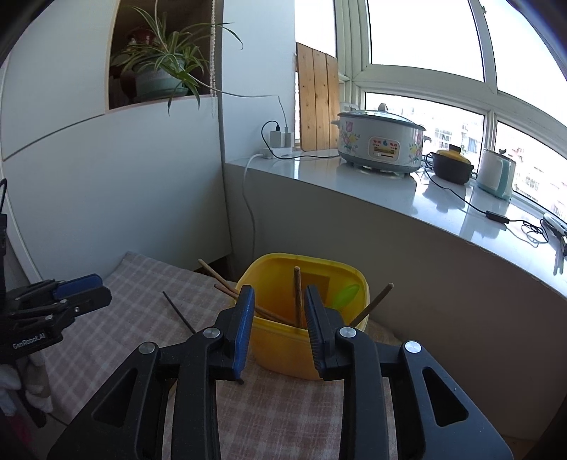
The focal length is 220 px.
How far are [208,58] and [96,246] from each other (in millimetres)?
551

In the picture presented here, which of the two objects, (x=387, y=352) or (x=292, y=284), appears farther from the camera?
(x=292, y=284)

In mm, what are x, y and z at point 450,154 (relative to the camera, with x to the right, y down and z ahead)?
(545, -259, 499)

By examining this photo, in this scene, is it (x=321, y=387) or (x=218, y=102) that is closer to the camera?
(x=321, y=387)

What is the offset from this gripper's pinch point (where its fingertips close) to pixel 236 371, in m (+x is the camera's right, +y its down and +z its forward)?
(-0.016, 0.010, -0.065)

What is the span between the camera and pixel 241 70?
1.597 ft

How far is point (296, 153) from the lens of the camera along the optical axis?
0.721m

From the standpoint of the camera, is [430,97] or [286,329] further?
[430,97]

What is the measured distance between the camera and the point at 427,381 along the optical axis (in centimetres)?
4.9

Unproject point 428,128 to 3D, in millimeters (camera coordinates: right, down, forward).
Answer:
(684, -493, 740)

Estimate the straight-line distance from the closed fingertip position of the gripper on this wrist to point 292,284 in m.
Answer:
0.170

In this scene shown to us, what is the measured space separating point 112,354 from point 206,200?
18.73 inches

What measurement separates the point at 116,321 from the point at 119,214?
263 mm

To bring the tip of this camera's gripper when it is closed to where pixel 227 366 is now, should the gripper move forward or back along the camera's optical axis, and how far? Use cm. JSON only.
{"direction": "back", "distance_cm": 6.6}

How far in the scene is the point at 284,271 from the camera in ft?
0.943

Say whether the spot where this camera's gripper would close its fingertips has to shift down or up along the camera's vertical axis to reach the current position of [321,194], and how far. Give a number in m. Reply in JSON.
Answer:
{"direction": "up", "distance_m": 0.112}

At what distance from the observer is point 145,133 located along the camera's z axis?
1.333 feet

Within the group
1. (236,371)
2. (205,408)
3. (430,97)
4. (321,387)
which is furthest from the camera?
(430,97)

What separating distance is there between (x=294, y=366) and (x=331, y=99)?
3.033 ft

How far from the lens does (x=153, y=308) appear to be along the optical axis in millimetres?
352

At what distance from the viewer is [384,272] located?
1.109 feet

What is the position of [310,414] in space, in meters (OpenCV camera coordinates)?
(0.039, 0.225, 0.204)

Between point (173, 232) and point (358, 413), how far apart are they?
0.617 meters

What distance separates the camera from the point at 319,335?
7.7cm

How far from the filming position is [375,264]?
13.76 inches

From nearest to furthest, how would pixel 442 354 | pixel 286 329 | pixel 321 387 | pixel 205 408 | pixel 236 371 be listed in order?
pixel 205 408, pixel 236 371, pixel 286 329, pixel 321 387, pixel 442 354

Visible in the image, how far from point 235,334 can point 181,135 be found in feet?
1.792
